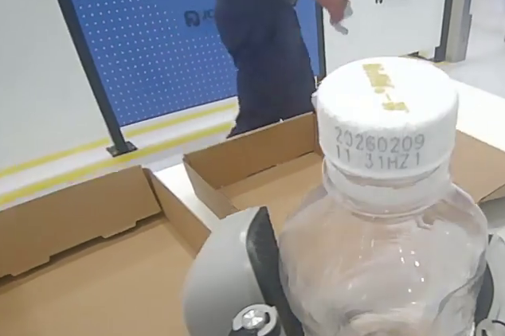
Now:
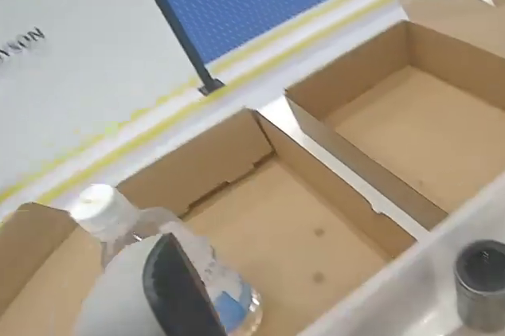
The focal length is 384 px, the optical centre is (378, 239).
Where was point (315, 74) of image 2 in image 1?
[218, 145]
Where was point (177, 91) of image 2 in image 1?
[83, 147]
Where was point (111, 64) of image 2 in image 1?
[15, 109]
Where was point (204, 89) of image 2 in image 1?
[113, 150]
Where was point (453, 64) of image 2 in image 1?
hidden
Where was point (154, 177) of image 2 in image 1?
[16, 221]
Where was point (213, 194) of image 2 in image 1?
[83, 248]
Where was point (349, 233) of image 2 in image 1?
hidden
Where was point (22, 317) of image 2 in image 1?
out of view
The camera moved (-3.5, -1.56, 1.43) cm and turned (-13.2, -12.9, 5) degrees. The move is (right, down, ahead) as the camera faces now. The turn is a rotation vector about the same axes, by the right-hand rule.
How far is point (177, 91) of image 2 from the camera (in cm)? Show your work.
In image 1: (83, 147)
Lens distortion: too large to triangulate
Depth ≈ 223.9 cm
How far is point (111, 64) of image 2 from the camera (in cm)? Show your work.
In image 1: (15, 109)
Lens distortion: too large to triangulate
Depth ≈ 193.8 cm
